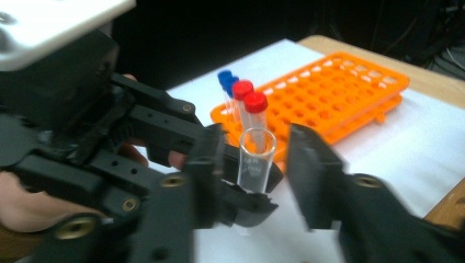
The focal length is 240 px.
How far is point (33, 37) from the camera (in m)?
0.086
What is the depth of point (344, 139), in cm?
31.1
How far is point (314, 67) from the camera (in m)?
0.371
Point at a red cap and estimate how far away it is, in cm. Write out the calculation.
Position in the image: (256, 102)
Edges: (245, 102), (267, 102)
Size in the image = 267 - 245 = 22 px
Real size: about 1.9 cm
Depth = focal length * real size / size in the image = 240 * 1.9 / 22 = 20.7 cm
